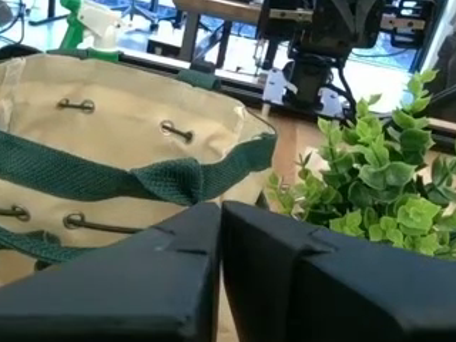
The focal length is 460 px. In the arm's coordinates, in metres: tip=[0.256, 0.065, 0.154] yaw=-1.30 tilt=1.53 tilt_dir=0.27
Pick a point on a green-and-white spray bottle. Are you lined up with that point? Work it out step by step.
Green-and-white spray bottle: at (94, 20)
Spot straight below the gripper: below the picture
Offset right in the picture ~ -0.091 m
Offset up in the picture ~ 0.360 m
Picture right, in the arm's axes = (cos(yaw), sin(yaw)) = (cos(-1.30), sin(-1.30)) = (0.267, -0.964)
Picture up, in the arm's axes = (-sin(yaw), cos(yaw)) = (0.964, 0.267)
Move = offset right * picture right + offset up * picture up = -0.091 * (0.267, -0.964) + 0.360 * (0.964, 0.267) = (0.323, 0.184) m
Goal = tip + move = (0.256, 0.065) + (0.323, 0.184) = (0.579, 0.249) m
Length of the move = sqrt(0.323**2 + 0.184**2) = 0.372 m
Lined up (within 0.02 m)? 0.372 >= 0.02, so no
